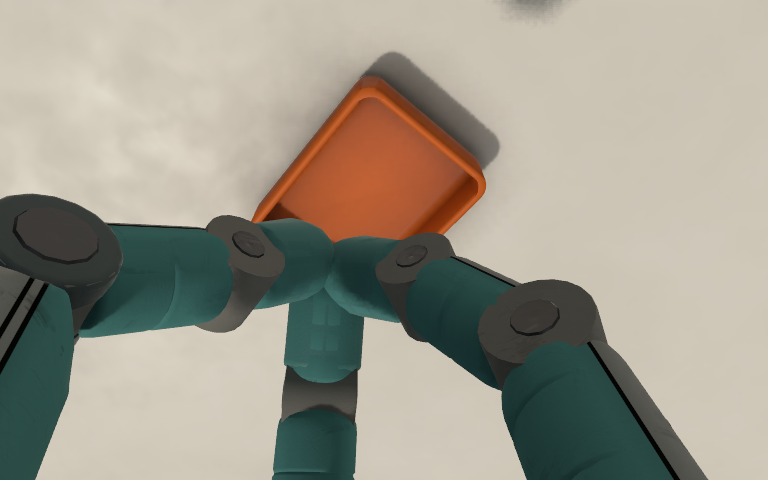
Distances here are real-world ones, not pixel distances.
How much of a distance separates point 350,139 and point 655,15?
0.193 metres

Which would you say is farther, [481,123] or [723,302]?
[723,302]

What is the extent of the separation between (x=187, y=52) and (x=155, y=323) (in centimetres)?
27.1

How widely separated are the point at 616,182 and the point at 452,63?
13.9cm

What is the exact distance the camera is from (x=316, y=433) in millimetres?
143

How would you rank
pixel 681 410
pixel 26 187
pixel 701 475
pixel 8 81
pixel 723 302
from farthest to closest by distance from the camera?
pixel 681 410 > pixel 723 302 > pixel 26 187 > pixel 8 81 > pixel 701 475

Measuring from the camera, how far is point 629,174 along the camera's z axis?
1.220 feet

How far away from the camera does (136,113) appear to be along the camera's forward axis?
0.353 m

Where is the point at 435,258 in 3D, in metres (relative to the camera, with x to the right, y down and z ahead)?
(0.012, 0.004, 0.130)

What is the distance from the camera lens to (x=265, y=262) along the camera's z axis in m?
0.125

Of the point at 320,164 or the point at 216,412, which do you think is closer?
the point at 320,164

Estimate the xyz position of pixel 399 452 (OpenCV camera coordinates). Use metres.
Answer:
(0.014, 0.195, 0.510)

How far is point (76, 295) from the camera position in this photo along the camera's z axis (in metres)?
0.088

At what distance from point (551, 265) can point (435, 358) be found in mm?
121

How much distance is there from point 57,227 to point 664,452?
9.7 centimetres

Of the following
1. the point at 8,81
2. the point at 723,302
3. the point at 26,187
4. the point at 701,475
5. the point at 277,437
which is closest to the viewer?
the point at 701,475

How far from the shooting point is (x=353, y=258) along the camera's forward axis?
0.474ft

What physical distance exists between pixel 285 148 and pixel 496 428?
30.9 centimetres

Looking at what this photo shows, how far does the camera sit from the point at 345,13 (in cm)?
32.2

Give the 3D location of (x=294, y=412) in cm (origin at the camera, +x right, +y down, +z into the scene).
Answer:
(-2.4, 4.6, 14.8)

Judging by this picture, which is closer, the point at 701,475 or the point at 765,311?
the point at 701,475

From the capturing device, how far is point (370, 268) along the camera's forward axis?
139mm

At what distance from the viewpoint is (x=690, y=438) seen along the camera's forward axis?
49.9 centimetres
